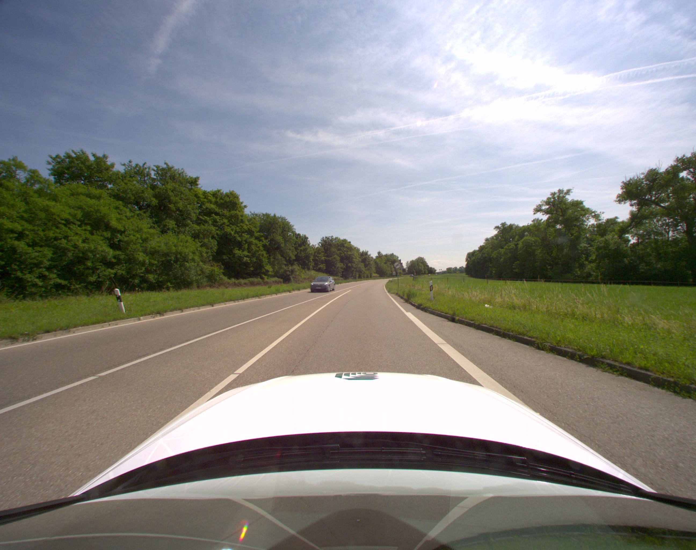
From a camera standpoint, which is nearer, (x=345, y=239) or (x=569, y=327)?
(x=569, y=327)

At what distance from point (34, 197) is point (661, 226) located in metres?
102

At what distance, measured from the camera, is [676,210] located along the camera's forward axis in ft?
200

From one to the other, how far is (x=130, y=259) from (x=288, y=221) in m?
27.8

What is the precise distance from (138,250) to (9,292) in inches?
221

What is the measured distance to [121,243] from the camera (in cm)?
1721

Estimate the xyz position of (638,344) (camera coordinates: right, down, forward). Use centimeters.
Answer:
(476, 116, 433)

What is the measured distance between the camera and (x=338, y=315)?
994cm

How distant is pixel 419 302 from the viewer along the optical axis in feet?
39.4

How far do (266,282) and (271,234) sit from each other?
7.01m

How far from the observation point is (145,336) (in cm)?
697

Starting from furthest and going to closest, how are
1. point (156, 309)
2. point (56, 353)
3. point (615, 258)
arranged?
point (615, 258) → point (156, 309) → point (56, 353)

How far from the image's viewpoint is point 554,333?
539 centimetres

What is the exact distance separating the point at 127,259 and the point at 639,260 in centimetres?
9942

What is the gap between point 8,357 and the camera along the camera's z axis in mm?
5106

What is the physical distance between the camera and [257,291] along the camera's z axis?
2042 centimetres

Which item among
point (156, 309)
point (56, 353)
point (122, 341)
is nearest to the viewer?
point (56, 353)

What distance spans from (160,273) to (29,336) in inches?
655

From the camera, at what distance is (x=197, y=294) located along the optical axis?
16.2 metres

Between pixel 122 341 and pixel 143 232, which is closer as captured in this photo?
pixel 122 341

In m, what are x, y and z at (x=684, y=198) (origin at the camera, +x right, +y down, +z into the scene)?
(75.69, -16.97, 59.40)

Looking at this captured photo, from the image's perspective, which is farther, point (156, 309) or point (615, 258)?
point (615, 258)

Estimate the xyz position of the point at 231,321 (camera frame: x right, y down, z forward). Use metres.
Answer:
(-4.21, 1.64, 9.04)
